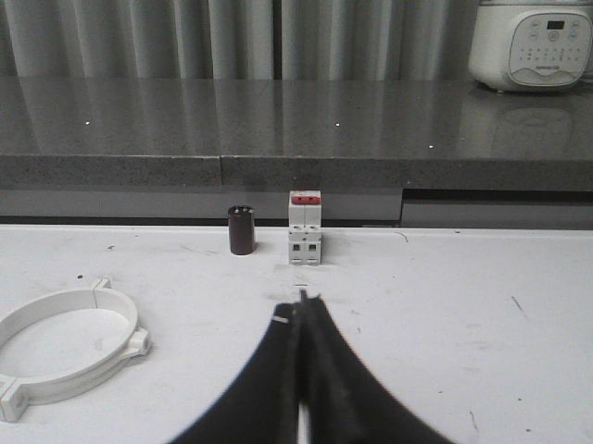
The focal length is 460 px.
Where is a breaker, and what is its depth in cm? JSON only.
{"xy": [303, 203], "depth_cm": 49.6}
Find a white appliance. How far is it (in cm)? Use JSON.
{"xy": [530, 45], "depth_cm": 84.0}
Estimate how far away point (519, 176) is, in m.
0.557
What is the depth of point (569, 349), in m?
0.385
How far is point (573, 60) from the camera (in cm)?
84.8
